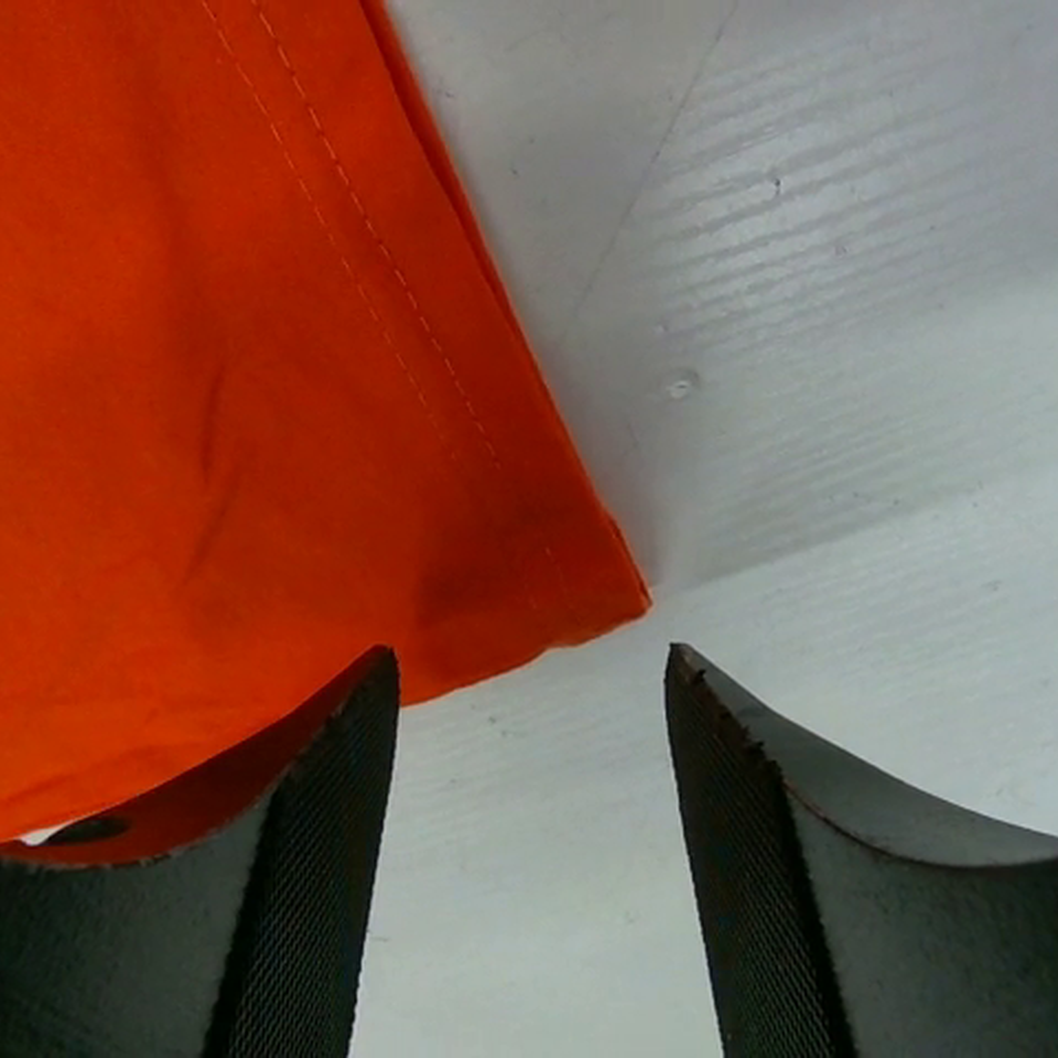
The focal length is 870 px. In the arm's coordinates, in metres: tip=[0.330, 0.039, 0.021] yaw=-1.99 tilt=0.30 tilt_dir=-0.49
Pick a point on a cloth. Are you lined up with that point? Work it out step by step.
Cloth: at (188, 424)
Spot straight below the gripper: (533, 603)
Error right in the picture ≈ -0.055 m
Error up in the picture ≈ 0.037 m
Picture right, in the arm's axes = (cos(yaw), sin(yaw)) = (cos(-1.99), sin(-1.99)) = (-0.407, -0.913)
Picture up, in the arm's axes = (-sin(yaw), cos(yaw)) = (0.913, -0.407)
Move = error right × picture right + error up × picture up = -0.055 × (-0.407, -0.913) + 0.037 × (0.913, -0.407) = (0.056, 0.035) m
Goal = tip + move = (0.330, 0.039) + (0.056, 0.035) = (0.386, 0.074) m
Distance to move = √(0.056² + 0.035²) = 0.066 m
Lined up (within 0.02 m)? 0.066 ≥ 0.02, so no
